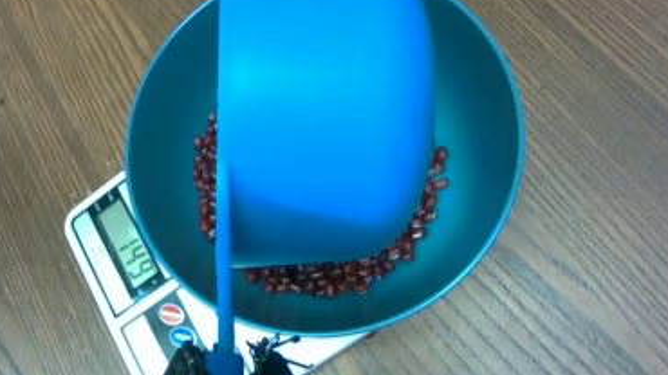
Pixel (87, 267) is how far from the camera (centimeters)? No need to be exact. 33cm
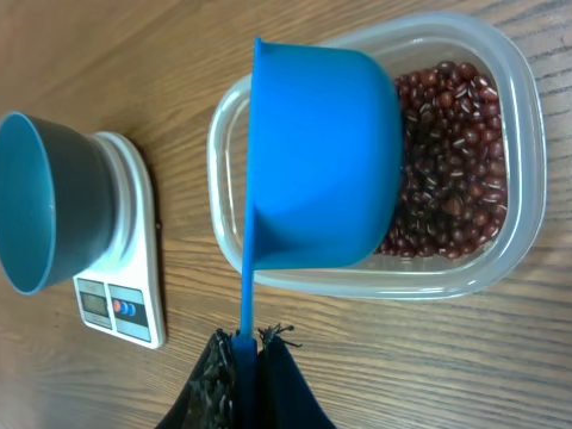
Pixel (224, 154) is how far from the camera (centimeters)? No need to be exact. 23cm
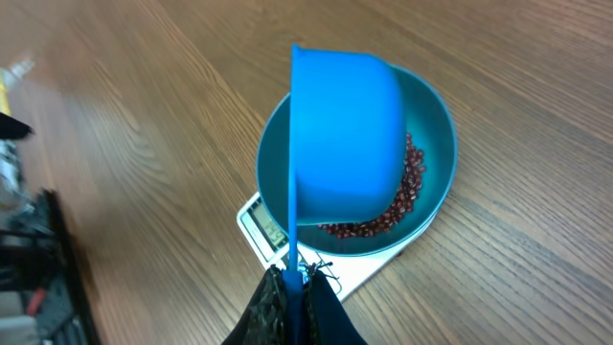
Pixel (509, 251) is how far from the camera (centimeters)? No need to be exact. 28cm
